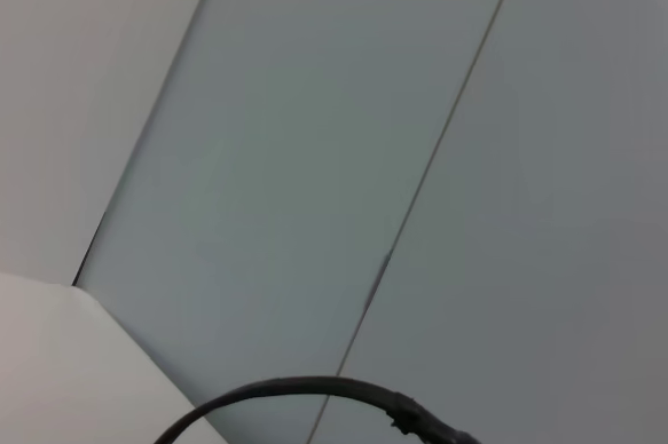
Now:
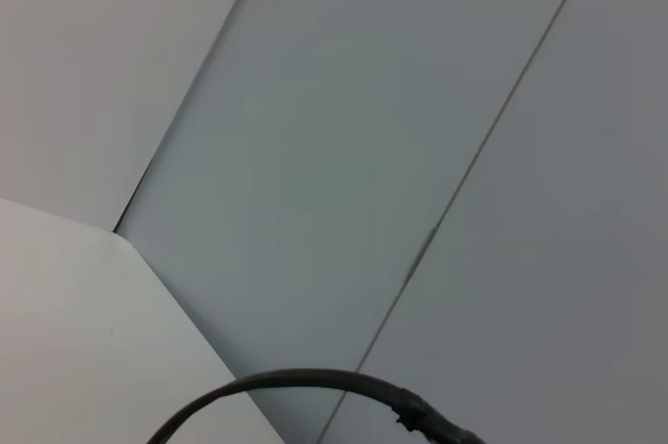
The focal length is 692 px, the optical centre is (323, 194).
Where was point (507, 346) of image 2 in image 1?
[467, 358]
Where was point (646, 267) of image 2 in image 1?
[587, 269]
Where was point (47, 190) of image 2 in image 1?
[1, 249]
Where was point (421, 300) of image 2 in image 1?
[382, 322]
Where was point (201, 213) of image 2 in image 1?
[160, 258]
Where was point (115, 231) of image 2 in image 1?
[74, 284]
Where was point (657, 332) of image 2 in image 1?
[603, 330]
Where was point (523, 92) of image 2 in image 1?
[458, 114]
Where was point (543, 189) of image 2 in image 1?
[486, 204]
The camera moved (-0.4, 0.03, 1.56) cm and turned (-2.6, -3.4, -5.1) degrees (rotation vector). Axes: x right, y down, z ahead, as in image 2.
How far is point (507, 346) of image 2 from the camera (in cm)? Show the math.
Match in image 1: (467, 358)
Lens distortion: small
With the camera's turn undone = (467, 358) rotated by (2.6, 3.4, 5.1) degrees = (495, 341)
Disparity in x = 495 − 507 = -12 px
Pixels from centre = 495 − 323 = 172 px
Depth = (focal length × move right − pixels from centre × move ahead) ÷ disparity = (692 × (-0.4) − 172 × 1.56) ÷ (-12) = (-276.8 − 268.32) ÷ (-12) = -545.12 ÷ (-12) = 45.4 cm
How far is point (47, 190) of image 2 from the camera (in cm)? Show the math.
Match in image 1: (1, 249)
Lens distortion: small
With the camera's turn undone = (1, 249) rotated by (2.6, 3.4, 5.1) degrees = (48, 190)
Disparity in x = 48 − 47 = 1 px, too small to triangulate
Estimated depth ≈ 74.7 cm
